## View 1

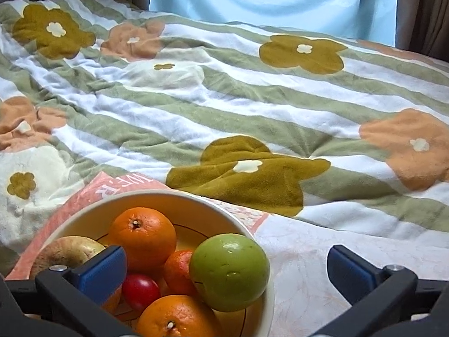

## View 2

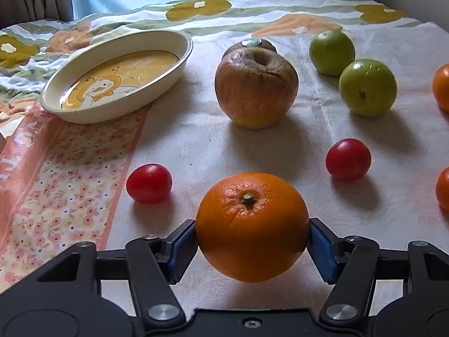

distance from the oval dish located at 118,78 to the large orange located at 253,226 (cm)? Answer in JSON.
{"answer_cm": 31.3}
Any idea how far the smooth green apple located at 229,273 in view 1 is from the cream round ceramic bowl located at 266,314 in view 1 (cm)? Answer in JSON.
{"answer_cm": 4.4}
